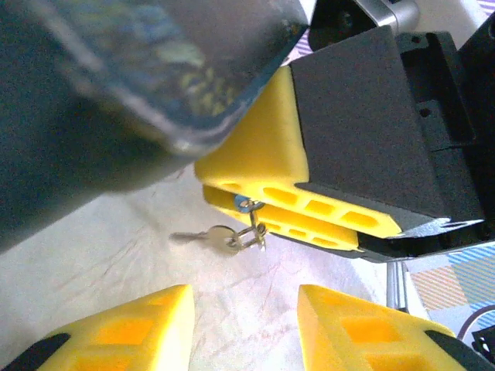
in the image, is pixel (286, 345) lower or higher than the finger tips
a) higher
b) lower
b
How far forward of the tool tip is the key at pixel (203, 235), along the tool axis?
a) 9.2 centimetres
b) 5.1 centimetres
b
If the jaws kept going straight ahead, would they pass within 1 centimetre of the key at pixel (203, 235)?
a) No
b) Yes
a
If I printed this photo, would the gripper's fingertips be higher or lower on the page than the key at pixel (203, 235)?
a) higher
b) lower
b
